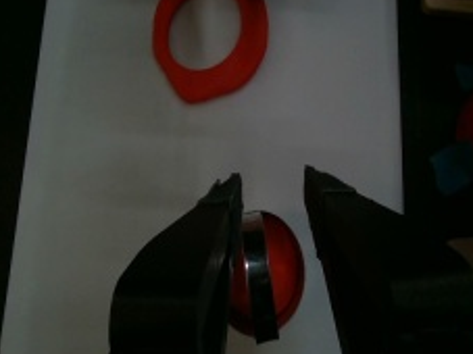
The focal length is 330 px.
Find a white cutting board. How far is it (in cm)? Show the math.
Position in the image: (115, 157)
Endpoints: (34, 113), (398, 136)
Size in the image = sqrt((398 - 34)^2 + (136 - 113)^2) = 365 px
True size: about 26.9 cm
Distance = focal length * true size / size in the image = 330 * 26.9 / 365 = 24.3 cm
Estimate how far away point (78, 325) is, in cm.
21.7
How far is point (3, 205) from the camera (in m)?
0.229
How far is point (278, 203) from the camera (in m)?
0.230
